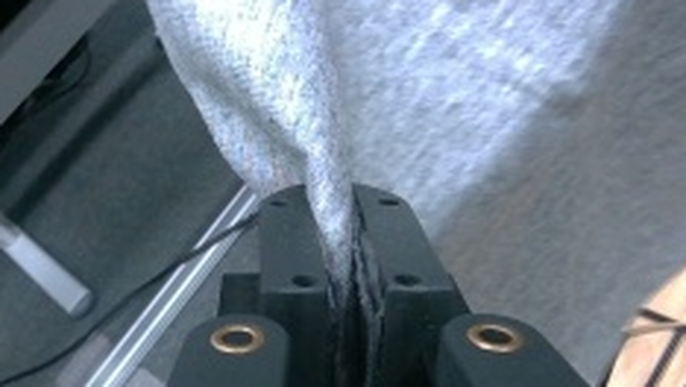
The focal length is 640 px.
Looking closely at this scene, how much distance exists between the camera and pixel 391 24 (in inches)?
4.78

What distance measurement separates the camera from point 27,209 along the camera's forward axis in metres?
1.67

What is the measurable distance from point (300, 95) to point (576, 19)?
7.1 cm

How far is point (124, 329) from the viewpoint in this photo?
133.5 cm

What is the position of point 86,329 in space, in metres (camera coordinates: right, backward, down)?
(-0.577, -1.364, 0.305)

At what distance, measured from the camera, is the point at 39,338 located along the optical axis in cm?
138.9

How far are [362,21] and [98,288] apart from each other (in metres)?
1.45

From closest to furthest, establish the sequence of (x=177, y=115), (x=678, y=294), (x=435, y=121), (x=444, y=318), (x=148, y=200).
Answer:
(x=444, y=318), (x=435, y=121), (x=678, y=294), (x=148, y=200), (x=177, y=115)

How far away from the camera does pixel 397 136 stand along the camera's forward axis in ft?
0.39

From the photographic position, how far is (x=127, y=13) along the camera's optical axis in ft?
6.87

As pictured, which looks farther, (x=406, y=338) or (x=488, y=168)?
(x=488, y=168)

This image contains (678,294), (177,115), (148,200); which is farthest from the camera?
(177,115)

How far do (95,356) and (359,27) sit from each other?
1.37m

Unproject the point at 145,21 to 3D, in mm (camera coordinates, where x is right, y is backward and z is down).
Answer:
(-632, -2024, -543)

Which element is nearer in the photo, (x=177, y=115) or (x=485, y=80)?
(x=485, y=80)

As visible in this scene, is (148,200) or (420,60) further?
(148,200)

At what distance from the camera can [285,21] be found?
98 mm

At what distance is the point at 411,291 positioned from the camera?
8.0cm

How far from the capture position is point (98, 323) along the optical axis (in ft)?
4.48

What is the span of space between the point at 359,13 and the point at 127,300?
4.535 ft

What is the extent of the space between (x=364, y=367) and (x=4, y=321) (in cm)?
162.2

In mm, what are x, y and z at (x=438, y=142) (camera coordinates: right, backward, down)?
(17, -120, -9)

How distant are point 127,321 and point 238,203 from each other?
1.184ft
